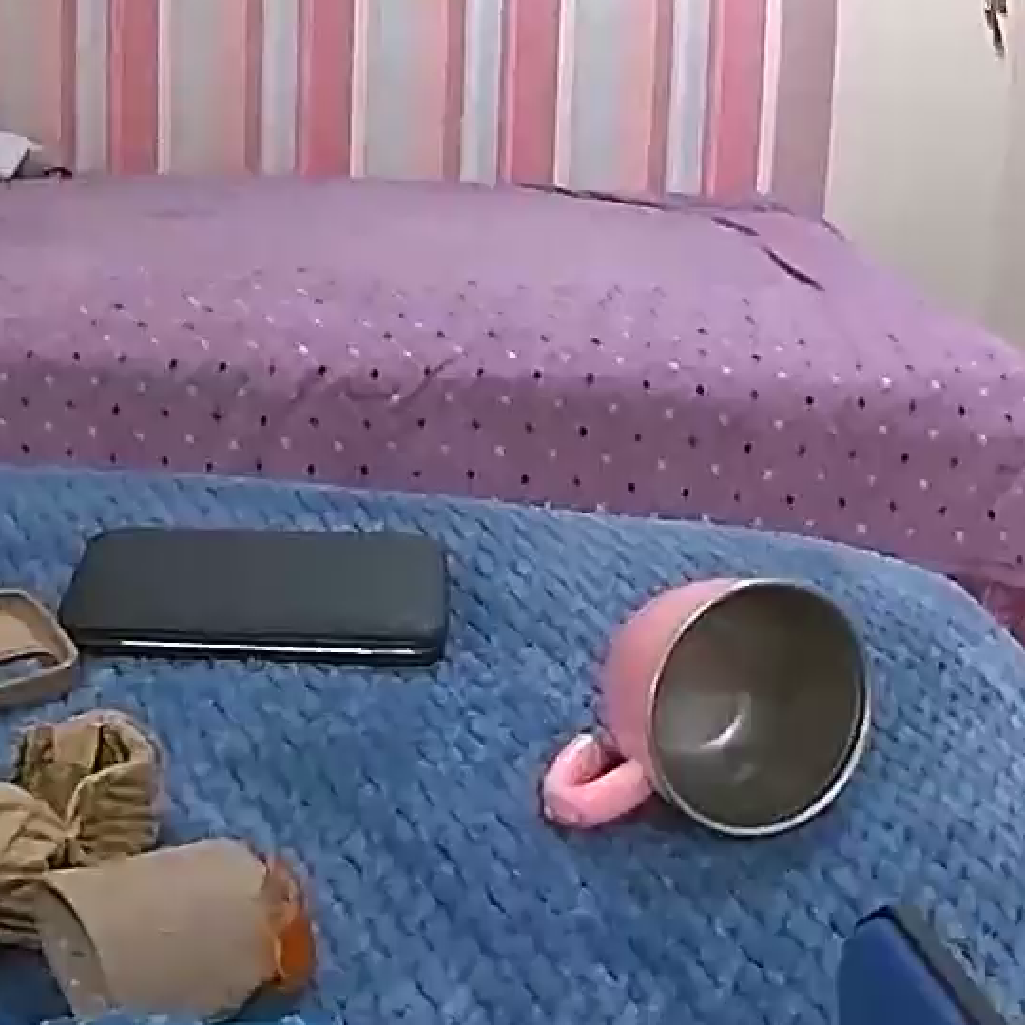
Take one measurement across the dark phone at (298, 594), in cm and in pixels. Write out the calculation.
True size ≈ 15.0 cm
Edge pixels: (70, 585), (446, 600)
Size in the image = √((446 − 70)² + (600 − 585)²) = 376 px
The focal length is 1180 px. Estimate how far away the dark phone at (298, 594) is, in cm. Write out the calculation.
Depth = focal length × true size ÷ size in the image = 1180 × 15.0 ÷ 376 = 47.1 cm
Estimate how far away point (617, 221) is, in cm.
196.2
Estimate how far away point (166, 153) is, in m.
2.932
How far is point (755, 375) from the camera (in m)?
1.011
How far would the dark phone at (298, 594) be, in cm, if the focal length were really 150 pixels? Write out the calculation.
Depth = focal length × true size ÷ size in the image = 150 × 15.0 ÷ 376 = 6.0 cm
